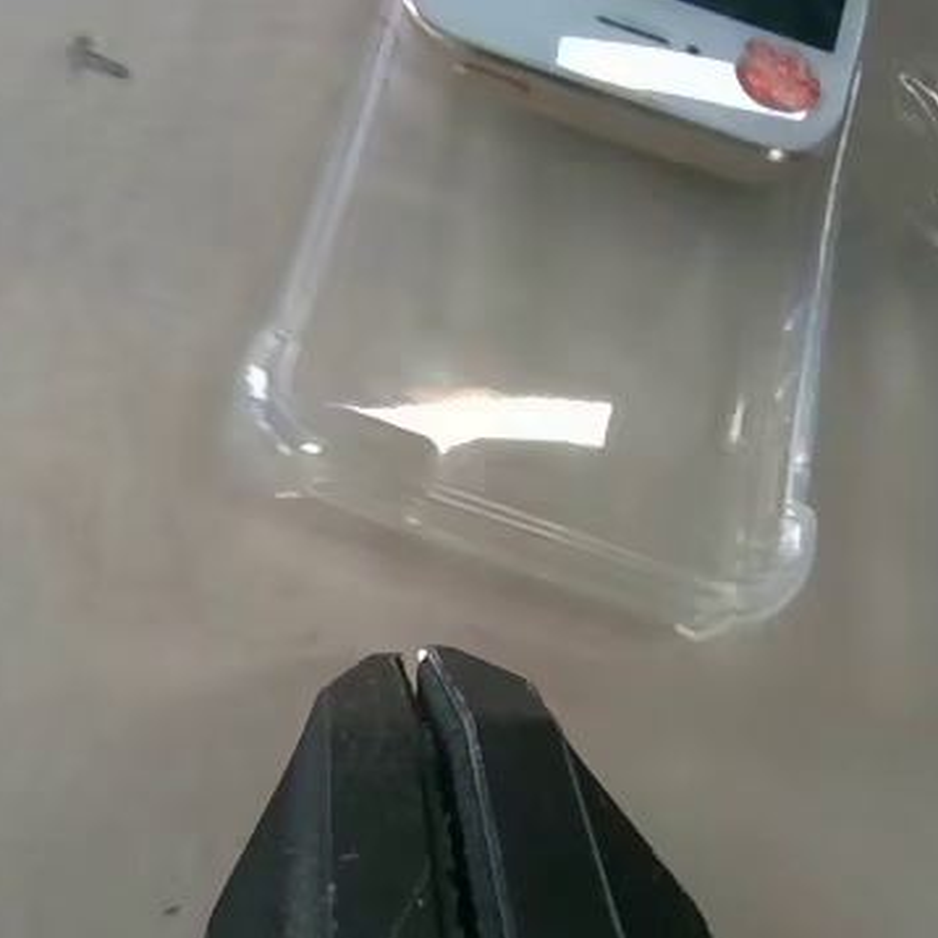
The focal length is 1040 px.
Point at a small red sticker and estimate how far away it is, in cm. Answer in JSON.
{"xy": [774, 72], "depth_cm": 12.5}
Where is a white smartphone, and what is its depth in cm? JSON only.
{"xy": [658, 72], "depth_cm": 12.2}
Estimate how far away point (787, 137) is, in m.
0.122
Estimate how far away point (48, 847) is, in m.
0.096
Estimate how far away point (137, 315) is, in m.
0.116
